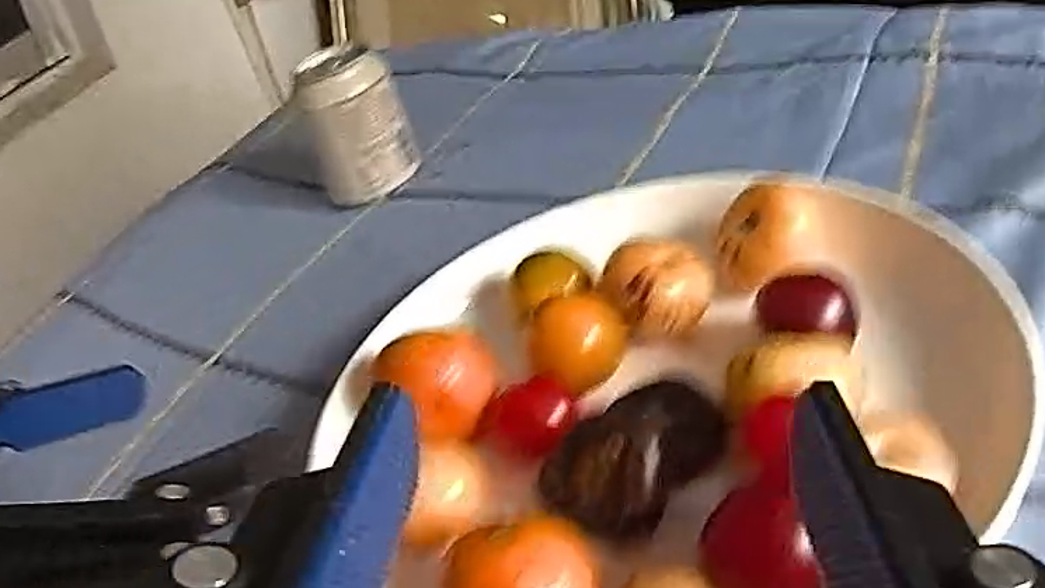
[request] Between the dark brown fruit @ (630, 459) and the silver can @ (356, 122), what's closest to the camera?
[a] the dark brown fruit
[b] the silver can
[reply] a
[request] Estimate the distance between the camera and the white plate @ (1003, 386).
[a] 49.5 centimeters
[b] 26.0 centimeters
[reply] b
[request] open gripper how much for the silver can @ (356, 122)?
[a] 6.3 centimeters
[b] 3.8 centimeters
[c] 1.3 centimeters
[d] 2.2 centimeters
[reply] a
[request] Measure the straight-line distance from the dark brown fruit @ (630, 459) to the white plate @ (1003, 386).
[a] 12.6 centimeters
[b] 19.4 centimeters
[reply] a
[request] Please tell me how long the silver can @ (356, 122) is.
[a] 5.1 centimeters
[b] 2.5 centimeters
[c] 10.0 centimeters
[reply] c
